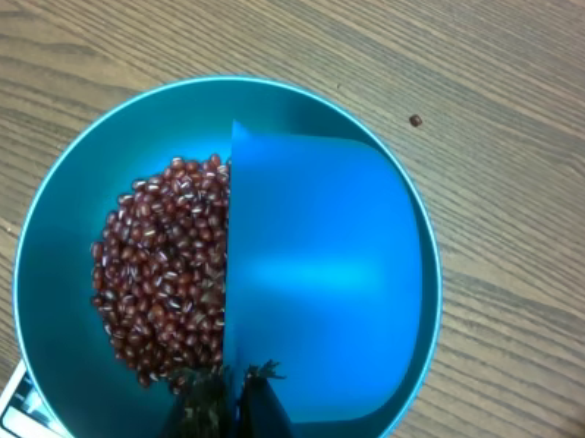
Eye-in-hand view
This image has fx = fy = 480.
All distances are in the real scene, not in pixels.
From the spot at 53,65 to the spot at 433,27 it is 24.1 centimetres.
From the lens, the spot at 122,261 is about 21.9 centimetres away.
Of the spot at 392,54 and the spot at 192,160, the camera is closer to the spot at 192,160.
The vector from the spot at 72,46 to the spot at 461,32 has a length of 24.6 centimetres.
The spot at 72,46 is at a depth of 28.4 centimetres.
From the lens, the spot at 433,27 is about 31.3 centimetres away.
The distance between the camera and the spot at 461,32 comes out to 31.5 centimetres.
Measured from the camera, the spot at 53,65 is 28.1 centimetres away.
